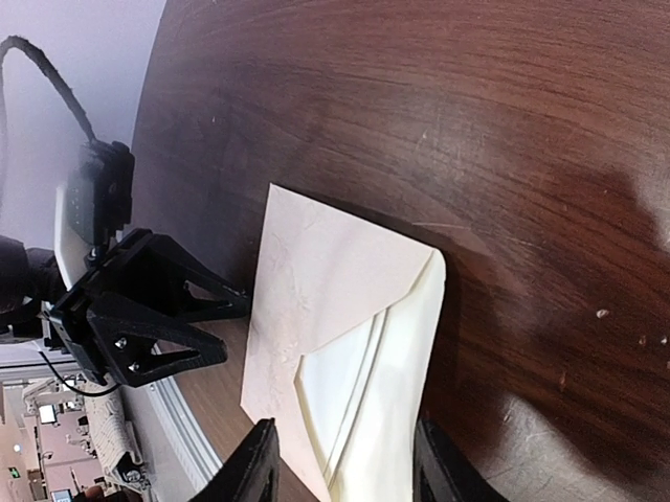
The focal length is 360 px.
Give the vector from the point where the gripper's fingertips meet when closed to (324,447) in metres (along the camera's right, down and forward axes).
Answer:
(-0.010, 0.049, 0.074)

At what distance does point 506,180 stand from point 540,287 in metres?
0.036

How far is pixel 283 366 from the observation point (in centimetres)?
19.2

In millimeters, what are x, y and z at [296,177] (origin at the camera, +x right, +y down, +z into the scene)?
(-23, -38, 185)

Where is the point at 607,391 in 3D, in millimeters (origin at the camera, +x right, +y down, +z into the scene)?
(82, 44, 81)

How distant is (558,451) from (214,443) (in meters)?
0.304

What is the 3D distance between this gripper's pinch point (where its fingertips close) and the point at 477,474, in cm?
4.2

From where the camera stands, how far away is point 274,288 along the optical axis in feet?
0.645

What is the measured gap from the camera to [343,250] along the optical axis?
156 mm

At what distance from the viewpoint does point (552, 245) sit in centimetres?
9.6

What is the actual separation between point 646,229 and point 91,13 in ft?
2.428

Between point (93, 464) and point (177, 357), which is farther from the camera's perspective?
point (93, 464)

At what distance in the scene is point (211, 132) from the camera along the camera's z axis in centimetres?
26.4

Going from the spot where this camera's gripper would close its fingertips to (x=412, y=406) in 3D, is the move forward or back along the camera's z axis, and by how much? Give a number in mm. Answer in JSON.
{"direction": "forward", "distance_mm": 35}

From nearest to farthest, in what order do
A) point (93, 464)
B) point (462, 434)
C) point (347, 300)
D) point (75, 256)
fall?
1. point (462, 434)
2. point (347, 300)
3. point (75, 256)
4. point (93, 464)

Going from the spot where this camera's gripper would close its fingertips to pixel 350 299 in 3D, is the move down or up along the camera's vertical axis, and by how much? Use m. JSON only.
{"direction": "up", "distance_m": 0.033}

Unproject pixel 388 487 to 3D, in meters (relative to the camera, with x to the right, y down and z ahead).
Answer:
(0.022, 0.107, 0.133)

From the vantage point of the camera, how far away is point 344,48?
0.516 feet

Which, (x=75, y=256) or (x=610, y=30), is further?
(x=75, y=256)

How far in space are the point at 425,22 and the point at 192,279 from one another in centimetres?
19.5

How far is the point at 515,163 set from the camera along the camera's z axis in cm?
10.4

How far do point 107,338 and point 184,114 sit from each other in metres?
0.240

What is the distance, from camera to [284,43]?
0.194 meters

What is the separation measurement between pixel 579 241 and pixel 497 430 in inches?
2.81

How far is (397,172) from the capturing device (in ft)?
0.455

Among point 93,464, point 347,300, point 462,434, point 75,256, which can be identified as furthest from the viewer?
point 93,464
